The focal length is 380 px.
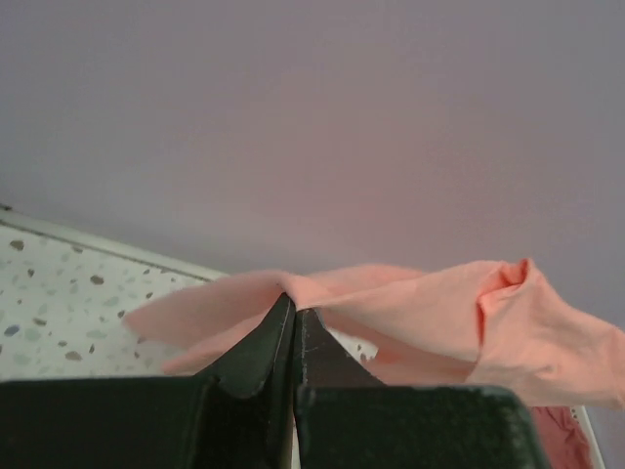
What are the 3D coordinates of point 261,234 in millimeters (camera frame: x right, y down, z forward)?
(-89, -6, 591)

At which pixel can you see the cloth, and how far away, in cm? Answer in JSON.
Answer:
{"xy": [410, 312], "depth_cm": 17.0}

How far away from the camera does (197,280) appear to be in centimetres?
64.2

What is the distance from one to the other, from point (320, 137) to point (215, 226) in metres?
0.23

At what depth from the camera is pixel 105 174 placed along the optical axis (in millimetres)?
502

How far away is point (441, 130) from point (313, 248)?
27.7cm

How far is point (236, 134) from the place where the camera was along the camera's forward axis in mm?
445

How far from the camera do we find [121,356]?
0.53m

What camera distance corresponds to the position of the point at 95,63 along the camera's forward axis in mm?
383

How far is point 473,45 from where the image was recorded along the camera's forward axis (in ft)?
1.17

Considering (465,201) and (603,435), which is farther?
(603,435)

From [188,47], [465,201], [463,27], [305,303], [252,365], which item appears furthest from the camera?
[465,201]

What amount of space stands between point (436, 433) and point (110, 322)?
0.61m

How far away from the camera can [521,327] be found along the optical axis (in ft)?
0.64

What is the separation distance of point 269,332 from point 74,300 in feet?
1.81

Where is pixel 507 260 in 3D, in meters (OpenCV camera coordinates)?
(0.316, 0.038, 0.634)

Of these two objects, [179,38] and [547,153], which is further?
[547,153]

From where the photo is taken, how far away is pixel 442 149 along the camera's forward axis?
0.45 meters
